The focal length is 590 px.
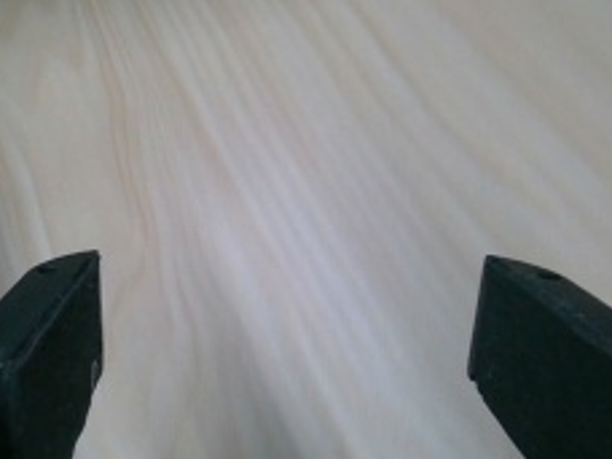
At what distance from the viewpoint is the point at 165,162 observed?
0.191 m

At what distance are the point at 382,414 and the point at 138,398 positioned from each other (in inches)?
2.51

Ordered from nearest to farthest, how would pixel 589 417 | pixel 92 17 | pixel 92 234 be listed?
pixel 589 417 < pixel 92 234 < pixel 92 17

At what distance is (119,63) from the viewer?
0.214 metres

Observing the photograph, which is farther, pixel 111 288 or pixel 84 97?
pixel 84 97

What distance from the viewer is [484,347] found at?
0.300 ft

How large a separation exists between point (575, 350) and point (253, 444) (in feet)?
0.303

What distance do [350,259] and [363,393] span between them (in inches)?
1.60

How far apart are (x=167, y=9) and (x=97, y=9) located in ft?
0.093

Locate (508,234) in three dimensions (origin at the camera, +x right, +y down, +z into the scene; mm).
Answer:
(61, 2, 189)

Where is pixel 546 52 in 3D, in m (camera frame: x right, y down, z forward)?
(0.090, -0.067, 0.237)

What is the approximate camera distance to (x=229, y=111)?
0.206 m

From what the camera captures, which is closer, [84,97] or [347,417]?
[347,417]

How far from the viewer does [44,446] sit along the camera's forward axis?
0.065m

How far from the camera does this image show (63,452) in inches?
2.78

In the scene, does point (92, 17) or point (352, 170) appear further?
point (92, 17)

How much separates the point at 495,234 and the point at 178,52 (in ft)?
0.428

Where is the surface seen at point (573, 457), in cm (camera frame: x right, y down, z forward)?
(3.2, 2.8, 7.5)

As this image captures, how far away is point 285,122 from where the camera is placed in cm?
20.5

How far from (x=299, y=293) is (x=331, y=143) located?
5.8 centimetres

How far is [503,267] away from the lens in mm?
89

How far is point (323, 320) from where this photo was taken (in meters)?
0.166

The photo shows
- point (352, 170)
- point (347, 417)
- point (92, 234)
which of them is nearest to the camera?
point (347, 417)
